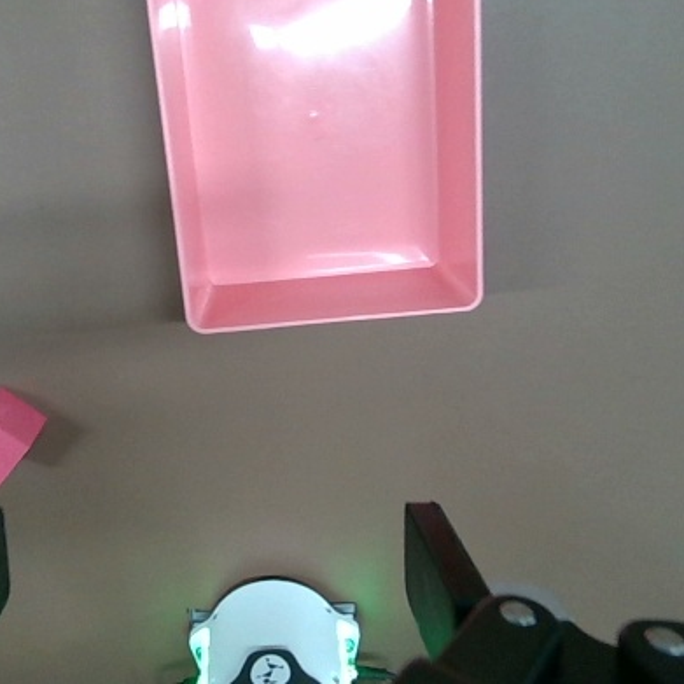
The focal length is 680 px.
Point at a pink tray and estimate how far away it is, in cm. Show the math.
Location: (314, 18)
Opposite edges: (162, 125), (477, 92)
Size in pixels = sqrt((477 - 162)^2 + (125 - 92)^2) = 317 px
Real size: about 24.5 cm
Distance = focal length * real size / size in pixels = 680 * 24.5 / 317 = 52.6 cm
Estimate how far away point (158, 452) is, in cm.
70.4
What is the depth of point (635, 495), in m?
0.709
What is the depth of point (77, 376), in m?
0.681
